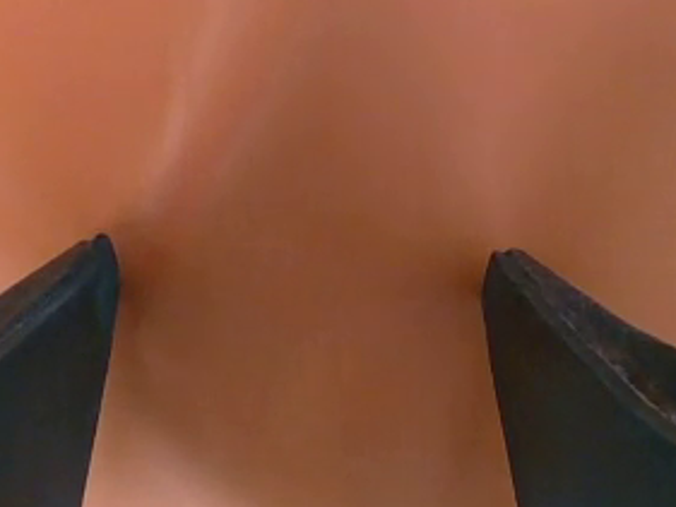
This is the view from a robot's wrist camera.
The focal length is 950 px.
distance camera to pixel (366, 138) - 151 mm
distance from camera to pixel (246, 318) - 156 mm
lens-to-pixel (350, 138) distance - 150 mm
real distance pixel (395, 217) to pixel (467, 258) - 14 mm
